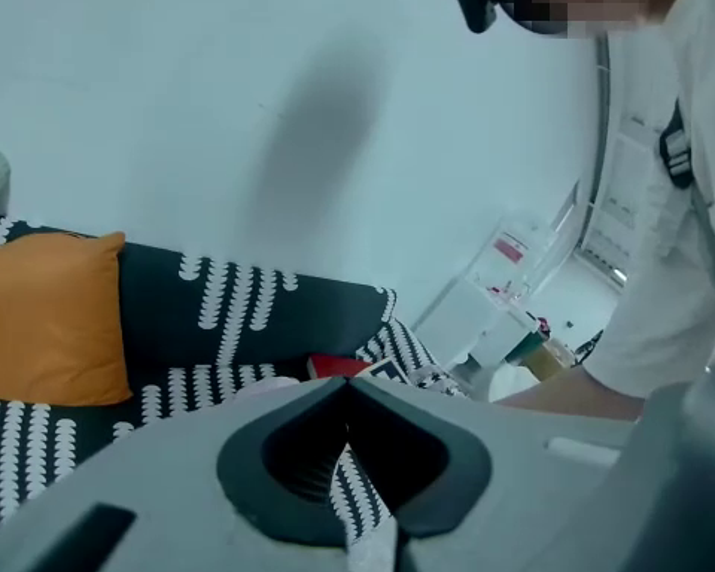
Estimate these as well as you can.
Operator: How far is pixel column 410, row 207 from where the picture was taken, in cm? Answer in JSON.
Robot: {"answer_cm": 75.4}
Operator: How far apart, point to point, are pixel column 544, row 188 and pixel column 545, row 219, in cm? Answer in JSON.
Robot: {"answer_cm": 56.8}
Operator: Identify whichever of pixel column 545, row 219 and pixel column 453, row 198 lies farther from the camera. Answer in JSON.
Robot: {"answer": "pixel column 545, row 219"}
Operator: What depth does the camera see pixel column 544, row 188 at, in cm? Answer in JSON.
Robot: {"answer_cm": 129.9}
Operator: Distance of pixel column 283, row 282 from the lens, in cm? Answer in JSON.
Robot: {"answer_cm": 62.1}
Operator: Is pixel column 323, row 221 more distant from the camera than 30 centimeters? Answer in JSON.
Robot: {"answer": true}
